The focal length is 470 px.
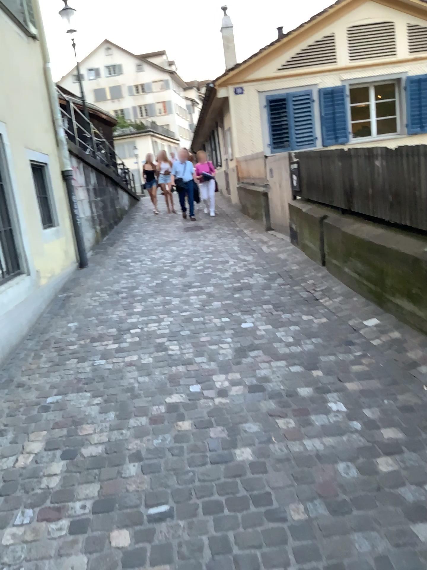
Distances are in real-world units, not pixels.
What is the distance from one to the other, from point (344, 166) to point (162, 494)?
3457 mm

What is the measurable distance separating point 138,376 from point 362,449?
1542mm

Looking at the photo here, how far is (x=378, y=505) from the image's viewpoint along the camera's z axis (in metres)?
1.84

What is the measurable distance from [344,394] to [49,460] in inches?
63.1

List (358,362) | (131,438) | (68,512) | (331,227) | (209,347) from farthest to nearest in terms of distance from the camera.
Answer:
(331,227)
(209,347)
(358,362)
(131,438)
(68,512)

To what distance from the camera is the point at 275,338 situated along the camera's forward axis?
3590 mm

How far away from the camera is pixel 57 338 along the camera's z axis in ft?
13.3

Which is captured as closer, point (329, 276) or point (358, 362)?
point (358, 362)

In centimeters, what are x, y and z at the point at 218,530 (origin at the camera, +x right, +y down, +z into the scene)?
(2, 94, 178)

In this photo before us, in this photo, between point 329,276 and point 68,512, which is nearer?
point 68,512

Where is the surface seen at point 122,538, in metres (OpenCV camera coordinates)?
(-0.34, 0.97, 1.77)

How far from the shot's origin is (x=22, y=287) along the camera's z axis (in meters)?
4.47

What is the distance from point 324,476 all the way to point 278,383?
2.95ft

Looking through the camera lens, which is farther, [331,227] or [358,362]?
[331,227]

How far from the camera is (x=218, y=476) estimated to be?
6.80 ft

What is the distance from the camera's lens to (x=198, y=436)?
2387 mm

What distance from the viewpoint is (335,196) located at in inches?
190

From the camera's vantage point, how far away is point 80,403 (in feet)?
9.35

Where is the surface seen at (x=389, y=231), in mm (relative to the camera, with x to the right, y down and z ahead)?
(1392, -371, 3742)

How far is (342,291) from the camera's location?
4.39 m

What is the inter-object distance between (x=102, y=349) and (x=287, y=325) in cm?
147

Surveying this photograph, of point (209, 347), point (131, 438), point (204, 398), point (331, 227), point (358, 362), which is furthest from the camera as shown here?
point (331, 227)

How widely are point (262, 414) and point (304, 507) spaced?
72 centimetres
